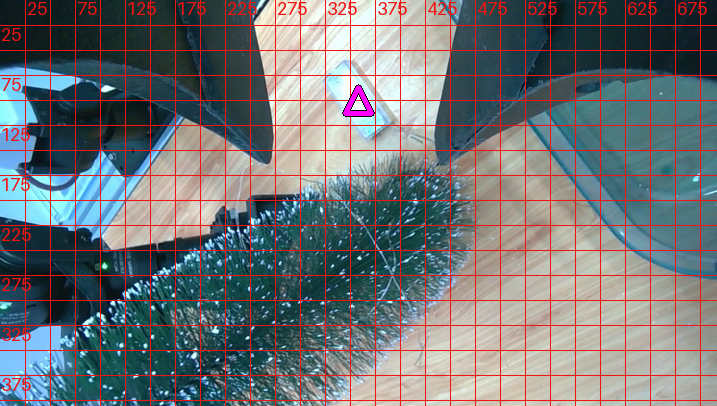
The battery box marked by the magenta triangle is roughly 0.035 meters across.
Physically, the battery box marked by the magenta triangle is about 0.078 meters in length.
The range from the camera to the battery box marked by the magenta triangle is 0.368 meters.
